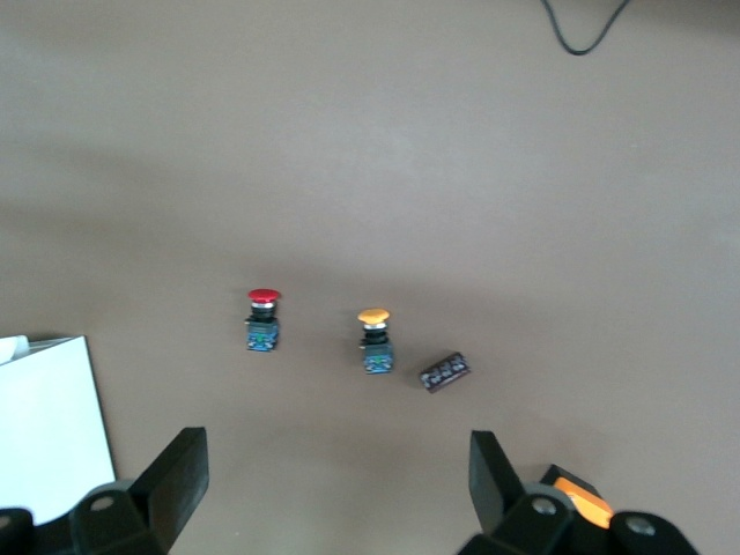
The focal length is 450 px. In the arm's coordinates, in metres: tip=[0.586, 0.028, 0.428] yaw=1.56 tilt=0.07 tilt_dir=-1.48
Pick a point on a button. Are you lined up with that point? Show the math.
Button: pixel (264, 322)
Going straight down, the gripper lands at: (384, 284)
Error right in the image: about -0.158 m
Error up in the image: about -0.046 m
Image right, in the arm's axes = (cos(yaw), sin(yaw)) = (cos(1.56), sin(1.56)) = (0.011, 1.000)
Image up, in the arm's axes = (-sin(yaw), cos(yaw)) = (-1.000, 0.011)
Move = error right * image right + error up * image up = -0.158 * (0.011, 1.000) + (-0.046) * (-1.000, 0.011) = (0.044, -0.159) m
Goal = tip + move = (0.586, 0.028) + (0.044, -0.159) = (0.630, -0.131) m
Length of the move = sqrt(0.044^2 + (-0.159)^2) = 0.165 m
Lined up (within 0.02 m)? 0.165 >= 0.02, so no
